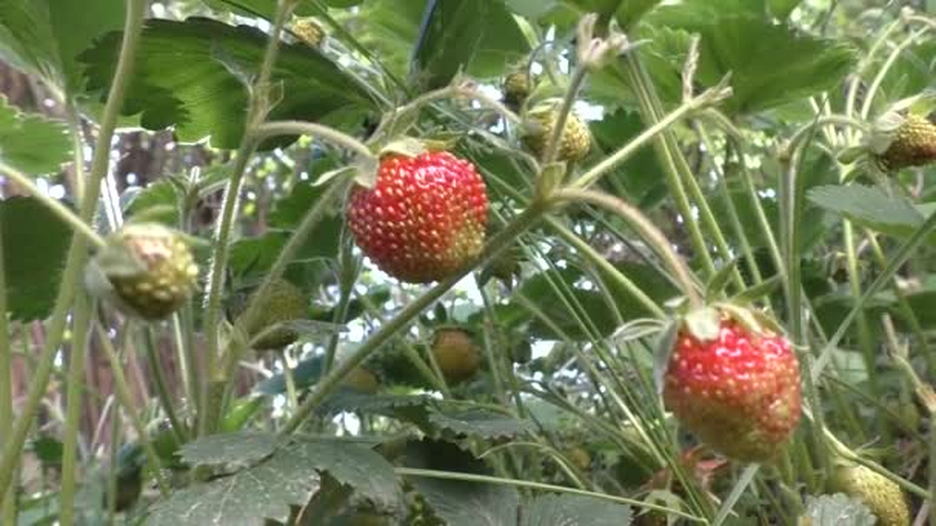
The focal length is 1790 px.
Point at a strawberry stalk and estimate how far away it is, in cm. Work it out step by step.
Position in the image: (644, 233)
Endpoints: (565, 188), (702, 302)
Size in pixels = sqrt((702 - 565)**2 + (302 - 188)**2) = 178 px
True size ~ 2.0 cm
Depth = focal length * true size / size in pixels = 1790 * 2.0 / 178 = 20.1 cm
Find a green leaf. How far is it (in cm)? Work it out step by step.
Position in the image: (214, 86)
Endpoints: (88, 68), (371, 102)
Size in pixels = sqrt((371 - 88)**2 + (102 - 68)**2) = 285 px
True size ~ 4.4 cm
Depth = focal length * true size / size in pixels = 1790 * 4.4 / 285 = 27.6 cm
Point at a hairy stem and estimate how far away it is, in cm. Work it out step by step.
Position in the image: (408, 316)
Endpoints: (282, 429), (547, 205)
Size in pixels = sqrt((547 - 282)**2 + (429 - 205)**2) = 347 px
True size ~ 4.3 cm
Depth = focal length * true size / size in pixels = 1790 * 4.3 / 347 = 22.2 cm
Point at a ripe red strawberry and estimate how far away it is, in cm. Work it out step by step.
Position in the image: (421, 216)
Endpoints: (354, 239), (485, 193)
Size in pixels = sqrt((485 - 354)**2 + (239 - 193)**2) = 139 px
True size ~ 1.7 cm
Depth = focal length * true size / size in pixels = 1790 * 1.7 / 139 = 21.9 cm
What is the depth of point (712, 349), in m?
0.204
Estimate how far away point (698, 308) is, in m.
0.206
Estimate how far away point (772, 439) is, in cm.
20.5
